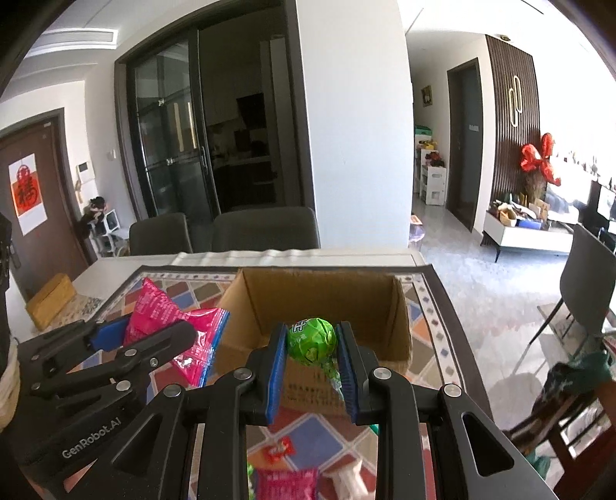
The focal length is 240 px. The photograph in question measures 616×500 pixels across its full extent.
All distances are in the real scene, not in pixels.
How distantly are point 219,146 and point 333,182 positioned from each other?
9.318 feet

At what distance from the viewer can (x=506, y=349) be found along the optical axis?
103.6 cm

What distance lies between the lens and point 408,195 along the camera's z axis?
1300 millimetres

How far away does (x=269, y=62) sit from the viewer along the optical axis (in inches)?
43.94

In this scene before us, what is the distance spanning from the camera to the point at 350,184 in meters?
1.309

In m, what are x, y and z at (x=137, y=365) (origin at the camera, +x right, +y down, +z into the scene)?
(-0.076, 0.044, 0.076)

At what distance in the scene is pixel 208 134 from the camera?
4.414 feet

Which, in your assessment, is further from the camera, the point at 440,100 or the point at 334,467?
the point at 440,100

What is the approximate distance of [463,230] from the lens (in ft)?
7.782

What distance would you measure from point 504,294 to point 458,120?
7.947 ft

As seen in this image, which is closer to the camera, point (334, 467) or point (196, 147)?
point (334, 467)

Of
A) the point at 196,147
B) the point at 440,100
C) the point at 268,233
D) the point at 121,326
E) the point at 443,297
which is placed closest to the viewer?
the point at 121,326

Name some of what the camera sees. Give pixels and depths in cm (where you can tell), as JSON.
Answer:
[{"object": "cluttered TV cabinet", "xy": [528, 234]}, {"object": "shiny green-wrapped sweet", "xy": [312, 339], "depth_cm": 10.4}, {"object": "matt cardboard box", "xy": [323, 293], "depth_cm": 34.3}]

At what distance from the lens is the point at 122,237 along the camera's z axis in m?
1.547

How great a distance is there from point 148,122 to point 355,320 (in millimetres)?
2019

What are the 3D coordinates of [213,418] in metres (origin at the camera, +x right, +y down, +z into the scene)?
(-0.027, 0.043, 0.052)

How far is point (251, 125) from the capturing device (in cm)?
305.4

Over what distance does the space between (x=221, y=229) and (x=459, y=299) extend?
1.597 m
